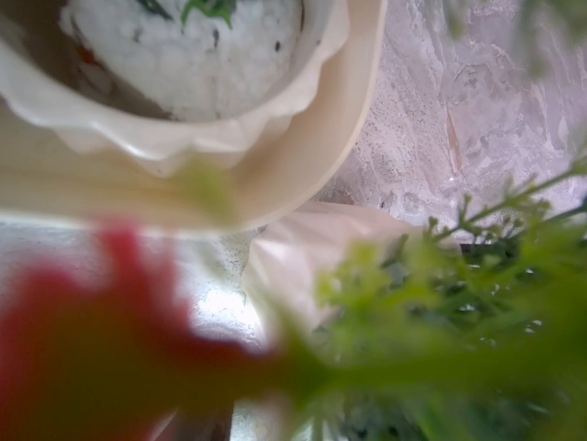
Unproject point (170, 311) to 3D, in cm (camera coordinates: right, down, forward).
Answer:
(-6.6, 4.5, 13.1)

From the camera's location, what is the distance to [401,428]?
6.5cm

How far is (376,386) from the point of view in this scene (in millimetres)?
65

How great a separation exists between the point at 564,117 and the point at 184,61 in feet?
1.313

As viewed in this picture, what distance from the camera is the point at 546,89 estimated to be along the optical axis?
257mm

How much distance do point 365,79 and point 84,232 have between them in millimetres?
131

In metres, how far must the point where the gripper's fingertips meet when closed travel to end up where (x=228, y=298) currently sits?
0.061

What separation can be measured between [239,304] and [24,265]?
0.322 feet

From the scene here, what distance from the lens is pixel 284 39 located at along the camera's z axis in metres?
0.072

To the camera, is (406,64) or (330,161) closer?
(330,161)

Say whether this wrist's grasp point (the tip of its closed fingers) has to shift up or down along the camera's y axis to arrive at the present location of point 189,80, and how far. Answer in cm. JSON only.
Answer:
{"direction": "up", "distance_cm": 8.4}

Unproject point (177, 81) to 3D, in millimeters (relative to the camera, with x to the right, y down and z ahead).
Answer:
(-31, -34, 64)

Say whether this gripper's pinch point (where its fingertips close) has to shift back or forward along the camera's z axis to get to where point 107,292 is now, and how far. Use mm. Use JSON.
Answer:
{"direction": "forward", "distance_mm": 21}

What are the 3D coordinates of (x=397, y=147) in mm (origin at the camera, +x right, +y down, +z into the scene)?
(76, -51, 183)

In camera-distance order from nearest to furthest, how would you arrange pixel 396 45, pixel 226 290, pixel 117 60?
pixel 117 60 < pixel 226 290 < pixel 396 45

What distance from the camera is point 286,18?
71 millimetres

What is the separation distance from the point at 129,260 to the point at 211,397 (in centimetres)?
8.2

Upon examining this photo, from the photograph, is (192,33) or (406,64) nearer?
(192,33)

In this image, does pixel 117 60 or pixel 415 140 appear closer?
pixel 117 60

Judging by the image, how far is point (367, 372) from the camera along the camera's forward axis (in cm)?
6.8

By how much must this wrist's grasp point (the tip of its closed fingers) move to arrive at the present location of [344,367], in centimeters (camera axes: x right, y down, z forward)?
(1.7, -0.7, -2.0)

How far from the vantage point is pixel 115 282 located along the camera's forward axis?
11.9 centimetres

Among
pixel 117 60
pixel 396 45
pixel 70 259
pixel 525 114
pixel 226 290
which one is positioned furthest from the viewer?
pixel 525 114

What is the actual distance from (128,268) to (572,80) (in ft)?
1.483

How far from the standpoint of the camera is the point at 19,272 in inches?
4.10

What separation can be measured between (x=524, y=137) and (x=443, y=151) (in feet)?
0.399

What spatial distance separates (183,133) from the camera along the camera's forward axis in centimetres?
4.9
